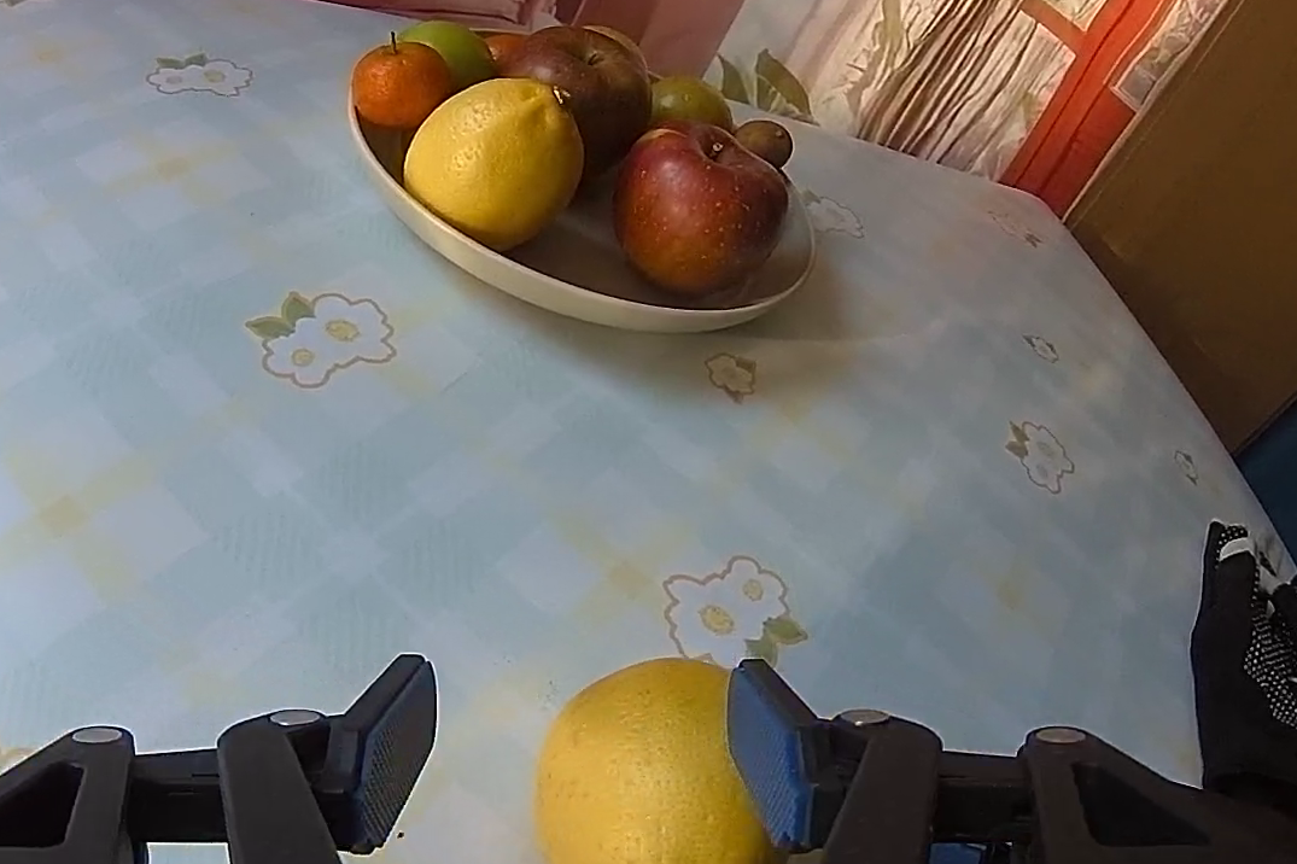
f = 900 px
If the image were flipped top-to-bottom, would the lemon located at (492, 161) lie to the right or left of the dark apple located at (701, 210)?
left
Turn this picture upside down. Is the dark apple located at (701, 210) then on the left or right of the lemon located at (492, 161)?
left
